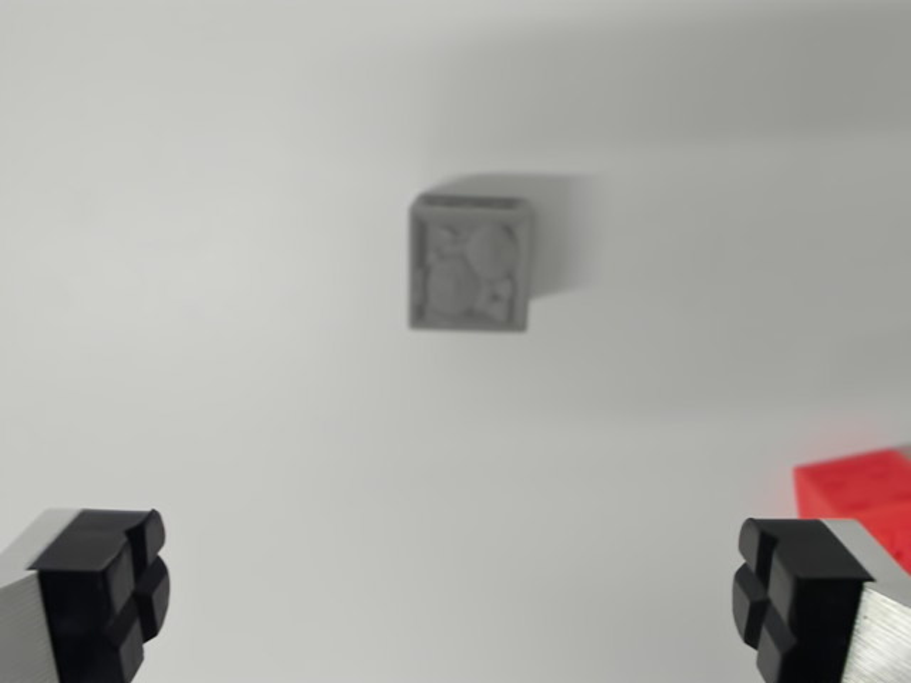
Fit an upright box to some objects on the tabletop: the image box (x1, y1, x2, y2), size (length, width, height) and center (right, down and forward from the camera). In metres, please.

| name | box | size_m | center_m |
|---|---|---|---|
| gray cube | [410, 195, 534, 332] | [0.055, 0.052, 0.053] | [0.007, -0.040, 0.338] |

